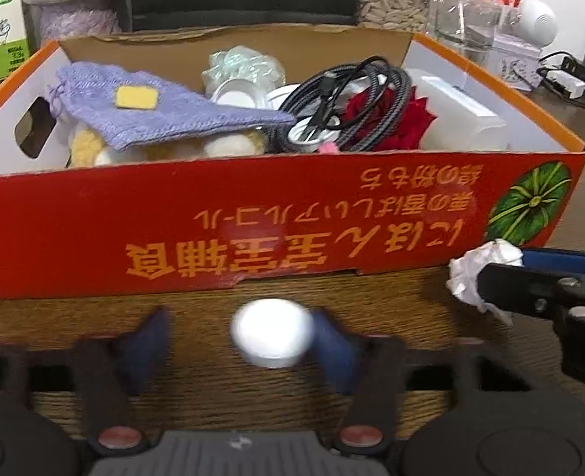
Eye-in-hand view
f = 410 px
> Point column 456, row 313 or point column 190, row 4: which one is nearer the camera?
Point column 456, row 313.
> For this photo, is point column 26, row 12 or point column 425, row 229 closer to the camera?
Point column 425, row 229.
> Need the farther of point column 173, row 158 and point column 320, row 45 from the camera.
Point column 320, row 45.
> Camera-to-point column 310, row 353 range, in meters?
Approx. 0.165 meters.
